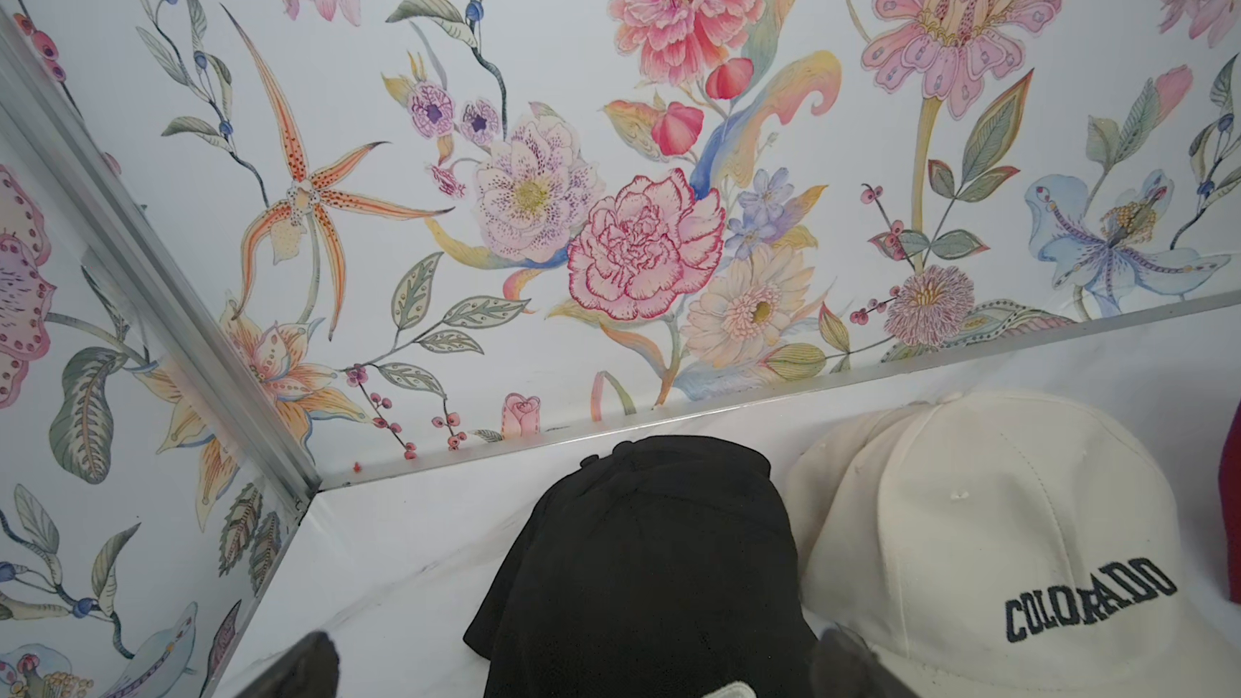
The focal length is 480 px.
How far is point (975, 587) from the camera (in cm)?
25.7
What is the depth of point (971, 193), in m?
0.455
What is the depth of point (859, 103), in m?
0.414
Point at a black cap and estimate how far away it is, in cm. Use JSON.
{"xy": [638, 617], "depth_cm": 22.7}
